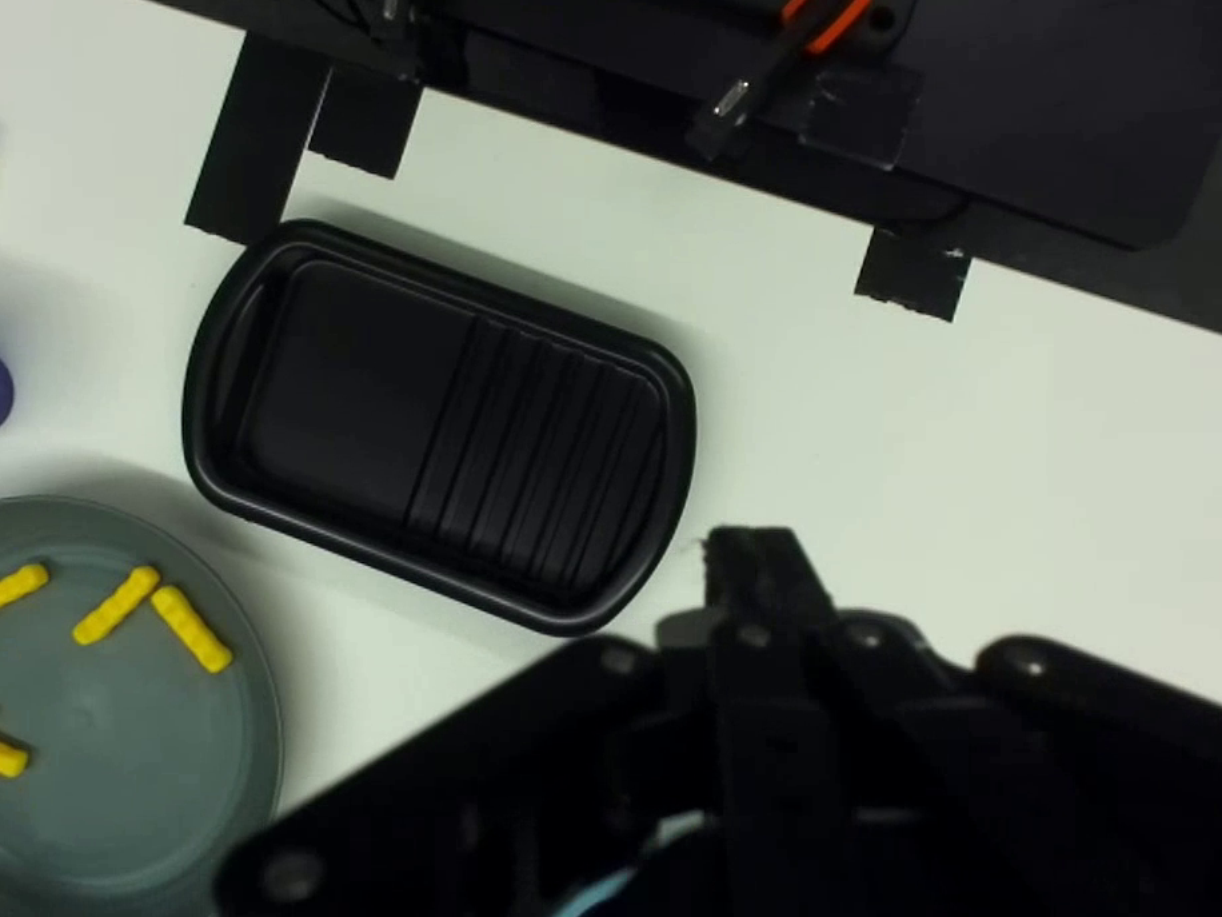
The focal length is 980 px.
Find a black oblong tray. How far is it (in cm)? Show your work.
Position in the image: (435, 426)
Endpoints: (196, 337), (678, 517)
Size in pixels = √((678 − 196)² + (517 − 337)²) = 515 px
True size ≈ 26.1 cm
Distance from the camera = focal length × true size / size in pixels = 980 × 26.1 / 515 = 49.7 cm
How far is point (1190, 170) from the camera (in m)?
0.463
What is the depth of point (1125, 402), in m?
0.478
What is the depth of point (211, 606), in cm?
52.3
